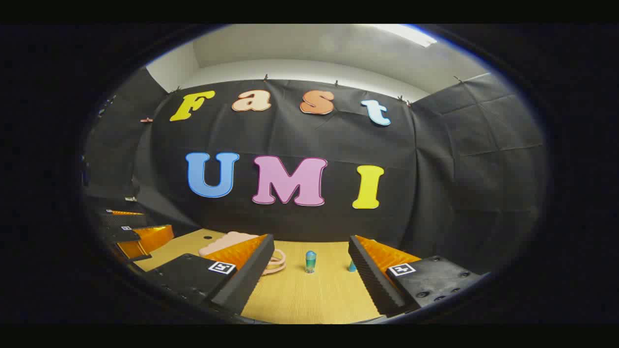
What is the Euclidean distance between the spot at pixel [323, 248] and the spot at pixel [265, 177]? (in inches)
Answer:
20 inches
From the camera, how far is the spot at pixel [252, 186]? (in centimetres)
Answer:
71 centimetres
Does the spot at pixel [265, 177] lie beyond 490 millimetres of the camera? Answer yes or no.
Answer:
yes
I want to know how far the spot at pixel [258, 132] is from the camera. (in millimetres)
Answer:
713 millimetres
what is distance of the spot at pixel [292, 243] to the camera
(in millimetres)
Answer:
721 millimetres
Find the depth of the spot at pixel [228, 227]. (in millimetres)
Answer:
726 millimetres
